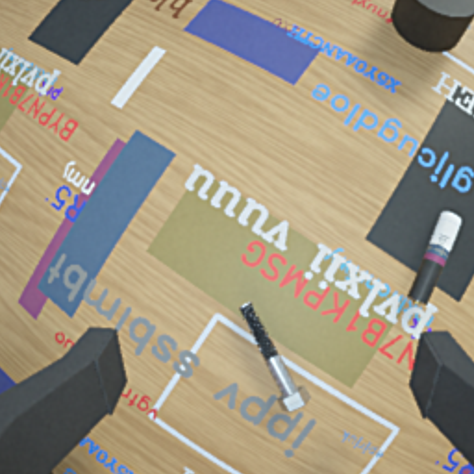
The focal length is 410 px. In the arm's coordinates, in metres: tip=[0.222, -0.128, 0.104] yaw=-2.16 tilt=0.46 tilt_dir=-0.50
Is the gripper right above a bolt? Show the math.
Bolt: at (274, 363)
Spot straight below the gripper: (272, 347)
Gap right in the picture ≈ 0.001 m
Gap up in the picture ≈ -0.007 m
Picture right, in the arm's axes = (cos(yaw), sin(yaw)) = (cos(-2.16), sin(-2.16)) = (-0.556, -0.831)
Picture up, in the arm's axes = (-sin(yaw), cos(yaw)) = (0.831, -0.556)
Move = gap right × picture right + gap up × picture up = 0.001 × (-0.556, -0.831) + (-0.007) × (0.831, -0.556) = (-0.006, 0.003) m
Target = tip + move = (0.222, -0.128) + (-0.006, 0.003) = (0.216, -0.125) m
Length of the move = √((-0.006)² + 0.003²) = 0.007 m
Lined up (within 0.02 m)? 0.007 < 0.02, so yes
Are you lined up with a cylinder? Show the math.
Cylinder: at (436, 4)
Spot straight below the gripper: (272, 347)
Gap right in the picture ≈ 0.080 m
Gap up in the picture ≈ 0.161 m
Picture right, in the arm's axes = (cos(yaw), sin(yaw)) = (cos(-2.16), sin(-2.16)) = (-0.556, -0.831)
Picture up, in the arm's axes = (-sin(yaw), cos(yaw)) = (0.831, -0.556)
Move = gap right × picture right + gap up × picture up = 0.080 × (-0.556, -0.831) + 0.161 × (0.831, -0.556) = (0.089, -0.156) m
Target = tip + move = (0.222, -0.128) + (0.089, -0.156) = (0.311, -0.284) m
Length of the move = √(0.089² + (-0.156)²) = 0.180 m
Lined up (within 0.02 m)? 0.180 ≥ 0.02, so no
